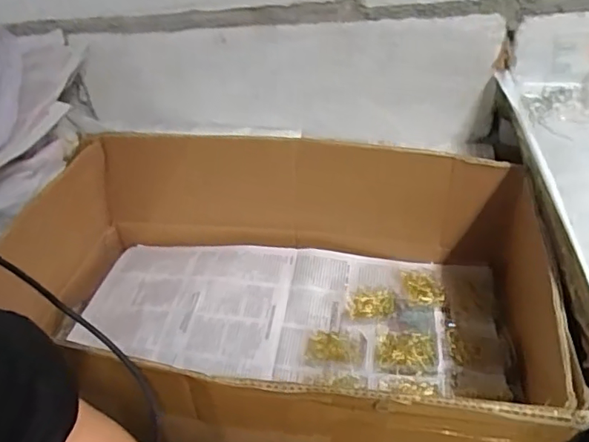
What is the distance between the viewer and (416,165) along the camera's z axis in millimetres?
681

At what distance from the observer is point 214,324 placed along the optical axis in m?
0.712

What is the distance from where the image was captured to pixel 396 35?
0.715 m

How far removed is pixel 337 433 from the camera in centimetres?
47.0

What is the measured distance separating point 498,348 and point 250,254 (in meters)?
0.364

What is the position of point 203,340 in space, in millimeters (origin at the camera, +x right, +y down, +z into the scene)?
(-117, 154, 696)

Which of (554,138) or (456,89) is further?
(456,89)

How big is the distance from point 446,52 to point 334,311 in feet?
1.236

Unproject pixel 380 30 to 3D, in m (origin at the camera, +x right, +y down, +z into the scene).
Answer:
(0.113, -0.252, 0.715)

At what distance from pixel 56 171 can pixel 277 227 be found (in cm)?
31.2

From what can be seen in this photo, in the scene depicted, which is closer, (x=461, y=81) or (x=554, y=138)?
(x=554, y=138)

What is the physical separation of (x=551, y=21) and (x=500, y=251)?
0.991 feet

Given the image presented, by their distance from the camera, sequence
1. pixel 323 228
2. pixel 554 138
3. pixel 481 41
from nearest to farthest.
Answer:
pixel 554 138 < pixel 481 41 < pixel 323 228

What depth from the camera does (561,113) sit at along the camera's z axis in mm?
669

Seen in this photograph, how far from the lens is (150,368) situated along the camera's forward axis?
0.456m

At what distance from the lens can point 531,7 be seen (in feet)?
2.207

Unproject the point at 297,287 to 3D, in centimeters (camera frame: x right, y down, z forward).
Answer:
(0.5, 9.4, 76.1)

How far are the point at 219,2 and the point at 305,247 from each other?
14.23 inches

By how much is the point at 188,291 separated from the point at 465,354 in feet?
1.236

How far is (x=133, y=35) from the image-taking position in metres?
0.757

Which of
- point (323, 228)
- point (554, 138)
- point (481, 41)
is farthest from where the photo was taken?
point (323, 228)

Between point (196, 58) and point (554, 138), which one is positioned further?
point (196, 58)

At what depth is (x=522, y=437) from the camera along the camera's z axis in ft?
1.418
